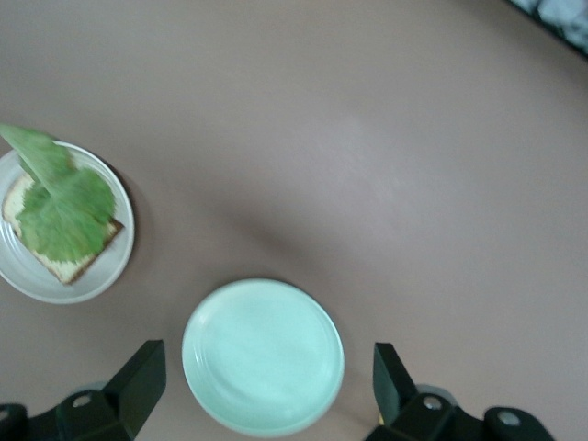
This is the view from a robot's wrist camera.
Which one's closer to the fingers, the mint-green plate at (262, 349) or the green lettuce leaf? Answer: That would be the mint-green plate.
please estimate depth for the bread slice
Roughly is fine. Answer: Roughly 452 mm from the viewpoint.
does the tool need to go right to center on the bread slice
Answer yes or no. Answer: no
